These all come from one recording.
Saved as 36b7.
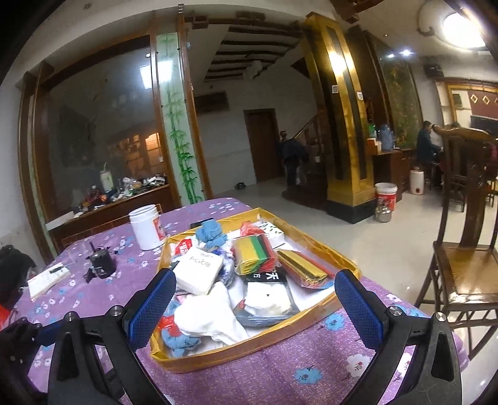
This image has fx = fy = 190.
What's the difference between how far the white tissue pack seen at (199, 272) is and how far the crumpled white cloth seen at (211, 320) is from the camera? 5.3cm.
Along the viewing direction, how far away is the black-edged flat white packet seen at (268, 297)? 18.0cm.
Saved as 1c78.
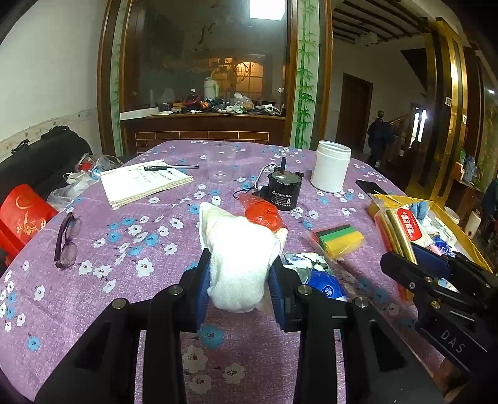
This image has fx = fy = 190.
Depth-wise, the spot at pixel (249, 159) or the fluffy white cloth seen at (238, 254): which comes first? The fluffy white cloth seen at (238, 254).
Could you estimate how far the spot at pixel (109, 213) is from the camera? 28.8cm.
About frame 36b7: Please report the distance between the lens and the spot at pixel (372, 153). 182.4cm.
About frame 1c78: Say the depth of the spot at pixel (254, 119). 114.3cm.
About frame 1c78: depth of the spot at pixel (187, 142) 70.9cm.
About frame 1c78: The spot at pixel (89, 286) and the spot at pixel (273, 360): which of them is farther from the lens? The spot at pixel (89, 286).
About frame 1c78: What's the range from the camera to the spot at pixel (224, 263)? 9.4cm.
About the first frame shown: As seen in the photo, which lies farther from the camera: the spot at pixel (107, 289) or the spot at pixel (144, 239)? The spot at pixel (144, 239).
